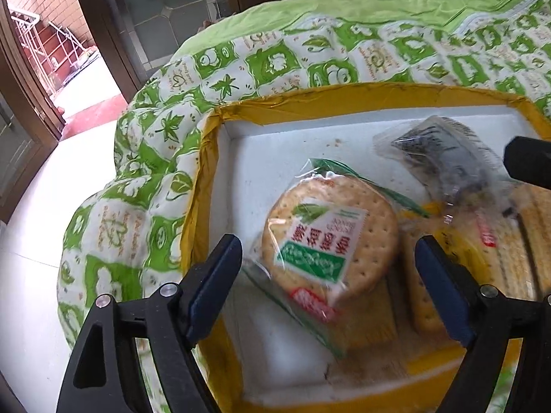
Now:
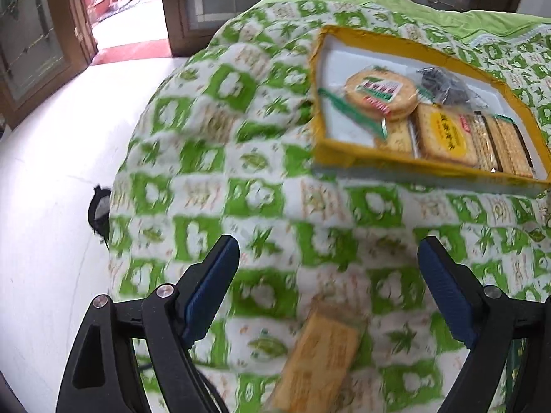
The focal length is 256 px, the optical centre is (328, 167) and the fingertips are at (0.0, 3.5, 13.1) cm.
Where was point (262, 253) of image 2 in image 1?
out of view
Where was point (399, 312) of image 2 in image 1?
out of view
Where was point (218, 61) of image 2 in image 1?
[81, 249]
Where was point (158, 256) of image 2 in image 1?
out of view
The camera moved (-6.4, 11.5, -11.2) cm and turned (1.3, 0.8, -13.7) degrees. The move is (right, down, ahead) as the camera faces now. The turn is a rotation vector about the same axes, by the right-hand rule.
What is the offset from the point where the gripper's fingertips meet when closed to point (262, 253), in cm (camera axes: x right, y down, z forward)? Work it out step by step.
In image 1: out of view, so can't triangulate
Depth by eye ≈ 16.4 cm
Right of the camera ≈ -4.5 cm
Down from the camera ≈ 5.9 cm
From the fingertips = (right, down, depth) - fingertips = (-4.5, 5.9, 16.4) - (0.0, 3.5, 13.1) = (-4.5, 2.4, 3.3) cm
Between the fingers? no
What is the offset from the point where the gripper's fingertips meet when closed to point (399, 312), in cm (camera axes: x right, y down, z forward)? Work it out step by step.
In image 1: out of view, so can't triangulate
Depth by eye ≈ 15.8 cm
Right of the camera ≈ 5.1 cm
Down from the camera ≈ 10.4 cm
From the fingertips = (right, down, depth) - fingertips = (5.1, 10.4, 15.8) - (0.0, 3.5, 13.1) = (5.1, 6.9, 2.7) cm
Between the fingers? no
